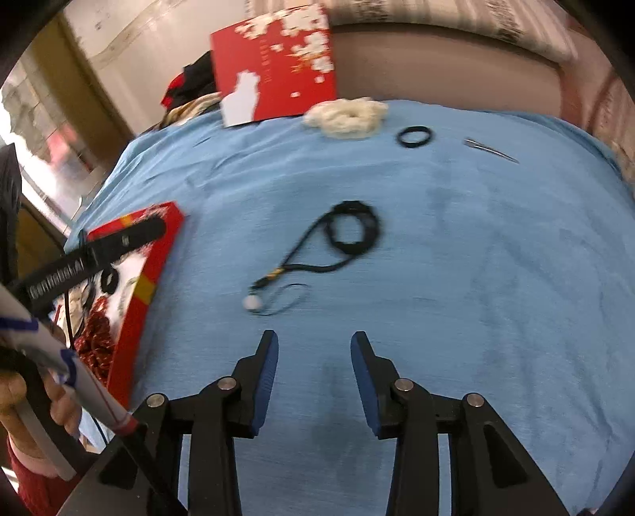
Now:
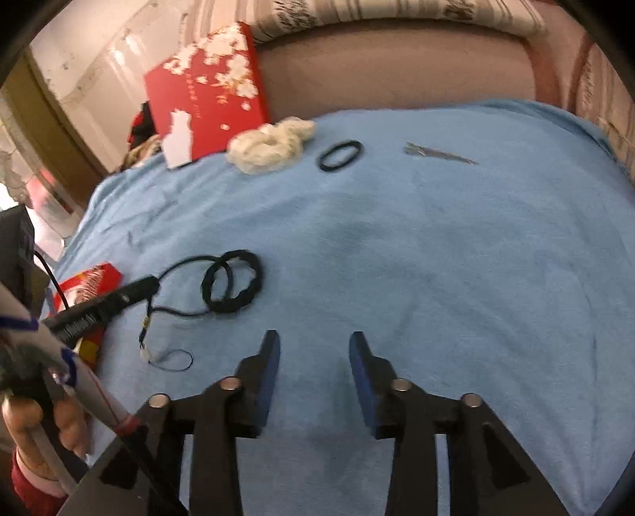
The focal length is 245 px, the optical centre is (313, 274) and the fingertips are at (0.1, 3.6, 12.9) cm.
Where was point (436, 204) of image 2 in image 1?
[496, 187]
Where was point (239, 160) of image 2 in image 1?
[321, 124]
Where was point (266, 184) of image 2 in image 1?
[351, 148]
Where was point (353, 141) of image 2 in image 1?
[423, 127]
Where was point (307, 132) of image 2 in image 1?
[385, 112]
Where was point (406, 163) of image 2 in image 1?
[467, 152]
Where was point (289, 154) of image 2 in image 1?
[369, 127]
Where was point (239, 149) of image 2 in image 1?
[323, 115]
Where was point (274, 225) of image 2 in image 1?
[374, 180]
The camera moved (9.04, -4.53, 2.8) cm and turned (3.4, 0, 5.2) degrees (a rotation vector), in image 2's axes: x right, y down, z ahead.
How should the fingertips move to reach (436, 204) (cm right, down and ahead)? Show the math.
Same point in image 1: (496, 187)
Lens distortion: too large to triangulate
Depth by eye ≈ 18.6 cm
Right of the camera ≈ 10.6 cm
Down from the camera ≈ -6.0 cm
Offset = (right, down, depth) − fingertips = (10.6, -6.0, 18.6) − (0.1, 3.6, 12.9) = (10.5, -9.6, 5.7) cm
Is that point where the fingertips would close? no
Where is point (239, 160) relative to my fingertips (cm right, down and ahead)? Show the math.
Same point in image 1: (321, 124)
Lens distortion: too large to triangulate
Depth by eye ≈ 28.0 cm
Right of the camera ≈ -9.5 cm
Down from the camera ≈ -14.6 cm
Offset = (right, down, depth) − fingertips = (-9.5, -14.6, 28.0) − (0.1, 3.6, 12.9) = (-9.6, -18.2, 15.1) cm
Is that point where the fingertips would close? no
